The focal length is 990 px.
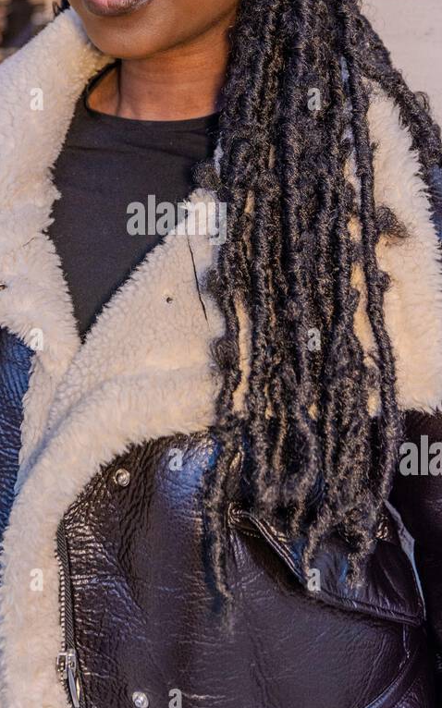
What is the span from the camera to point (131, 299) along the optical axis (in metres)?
1.07

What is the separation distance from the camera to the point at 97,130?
1246 millimetres

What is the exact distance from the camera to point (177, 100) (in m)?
1.19

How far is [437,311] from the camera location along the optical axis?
1.05m

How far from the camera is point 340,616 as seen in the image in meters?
1.09

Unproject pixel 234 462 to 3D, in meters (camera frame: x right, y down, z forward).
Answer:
(0.01, 0.11, 1.04)

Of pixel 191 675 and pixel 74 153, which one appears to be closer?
pixel 191 675

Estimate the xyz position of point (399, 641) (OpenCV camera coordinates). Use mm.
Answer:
(196, 315, 1138)

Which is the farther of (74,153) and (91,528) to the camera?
(74,153)

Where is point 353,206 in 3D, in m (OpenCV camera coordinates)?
(0.14, -0.16, 1.06)

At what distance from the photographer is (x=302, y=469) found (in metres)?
1.03

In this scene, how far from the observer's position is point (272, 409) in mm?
1034

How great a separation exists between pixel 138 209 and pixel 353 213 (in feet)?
0.86

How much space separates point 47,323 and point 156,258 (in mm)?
139

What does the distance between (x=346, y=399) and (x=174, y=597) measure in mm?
269

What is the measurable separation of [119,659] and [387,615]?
0.95 feet

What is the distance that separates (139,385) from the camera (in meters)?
1.03

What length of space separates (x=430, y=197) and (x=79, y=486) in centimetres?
49

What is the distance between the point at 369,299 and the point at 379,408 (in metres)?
0.11

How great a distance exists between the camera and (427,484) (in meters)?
1.10
